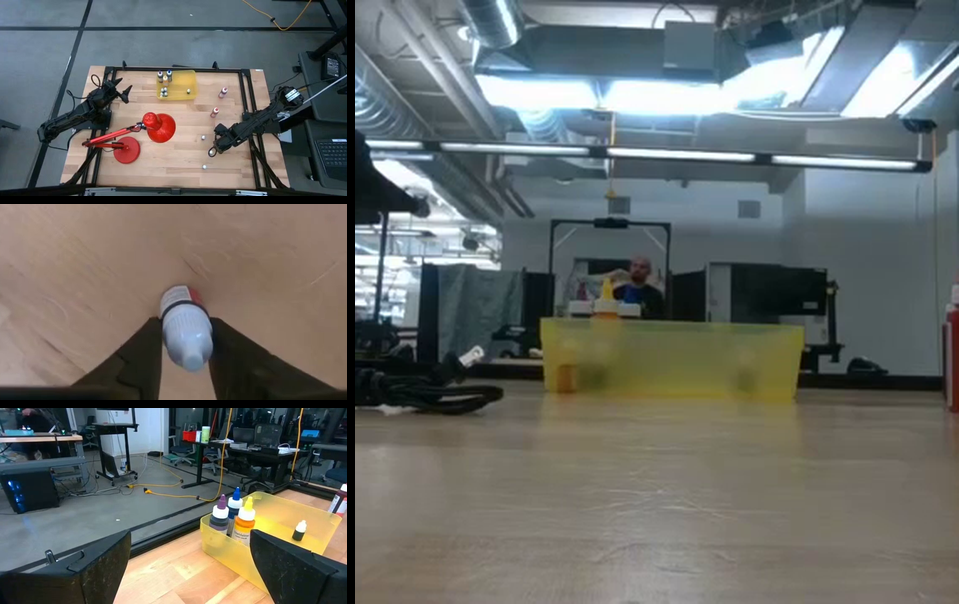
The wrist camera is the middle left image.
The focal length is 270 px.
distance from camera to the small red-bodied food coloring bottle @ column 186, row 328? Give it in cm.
Approx. 9.0 centimetres
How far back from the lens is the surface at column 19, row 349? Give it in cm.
Approx. 12.8 centimetres
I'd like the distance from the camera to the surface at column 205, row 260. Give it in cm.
Approx. 11.8 centimetres
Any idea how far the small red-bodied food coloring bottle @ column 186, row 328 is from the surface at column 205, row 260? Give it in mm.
Approx. 40 millimetres
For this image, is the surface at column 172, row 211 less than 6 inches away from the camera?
Yes
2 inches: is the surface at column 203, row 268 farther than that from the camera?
Yes
